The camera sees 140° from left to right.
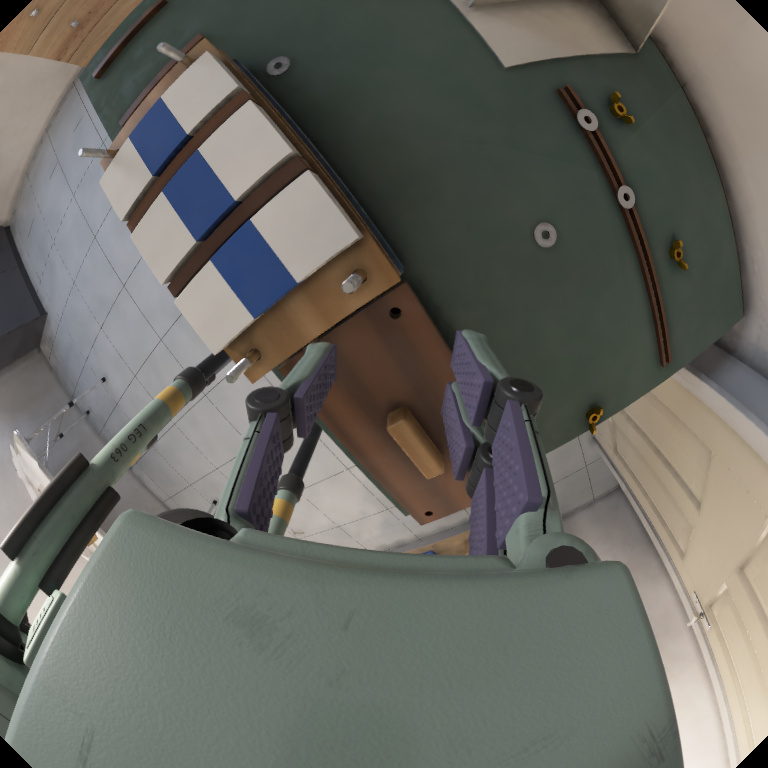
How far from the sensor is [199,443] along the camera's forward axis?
148.2 centimetres

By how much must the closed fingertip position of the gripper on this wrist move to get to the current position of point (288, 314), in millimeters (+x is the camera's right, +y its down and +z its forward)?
(-73, -51, 88)

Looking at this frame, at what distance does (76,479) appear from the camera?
233 millimetres

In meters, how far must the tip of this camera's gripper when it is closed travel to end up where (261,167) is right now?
0.158

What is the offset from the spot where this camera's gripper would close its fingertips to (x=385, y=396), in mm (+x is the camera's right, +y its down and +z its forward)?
(-1, 11, 173)

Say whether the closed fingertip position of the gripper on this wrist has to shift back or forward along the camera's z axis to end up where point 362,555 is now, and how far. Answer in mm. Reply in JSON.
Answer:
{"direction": "back", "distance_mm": 89}

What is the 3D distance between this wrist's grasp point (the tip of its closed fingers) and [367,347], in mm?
155

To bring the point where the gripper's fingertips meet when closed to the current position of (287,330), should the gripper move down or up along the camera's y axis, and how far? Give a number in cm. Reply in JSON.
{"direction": "up", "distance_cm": 4.1}

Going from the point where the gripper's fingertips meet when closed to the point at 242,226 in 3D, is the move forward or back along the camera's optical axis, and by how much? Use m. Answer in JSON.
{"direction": "forward", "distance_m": 0.040}

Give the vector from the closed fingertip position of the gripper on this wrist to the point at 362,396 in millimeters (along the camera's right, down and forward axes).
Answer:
(-24, 12, 174)

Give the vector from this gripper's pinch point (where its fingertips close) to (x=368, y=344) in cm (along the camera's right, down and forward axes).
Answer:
(-1.7, -3.6, 14.9)

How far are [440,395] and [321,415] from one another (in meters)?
0.122

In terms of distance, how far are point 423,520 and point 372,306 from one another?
28.4cm

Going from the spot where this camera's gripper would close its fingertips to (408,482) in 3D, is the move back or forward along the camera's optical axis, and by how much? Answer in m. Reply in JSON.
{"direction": "forward", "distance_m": 0.225}

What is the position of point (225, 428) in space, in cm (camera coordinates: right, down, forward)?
(-78.8, 22.1, 141.4)

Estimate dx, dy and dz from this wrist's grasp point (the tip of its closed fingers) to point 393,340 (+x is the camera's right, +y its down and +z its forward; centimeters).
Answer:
(0.6, -3.9, 14.6)

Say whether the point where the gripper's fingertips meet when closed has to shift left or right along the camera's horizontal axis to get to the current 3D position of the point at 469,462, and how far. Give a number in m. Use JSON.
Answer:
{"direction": "right", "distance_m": 0.028}

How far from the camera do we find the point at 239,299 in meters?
0.194

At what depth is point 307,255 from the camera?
18.0 cm

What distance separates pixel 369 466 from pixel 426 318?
0.179 m
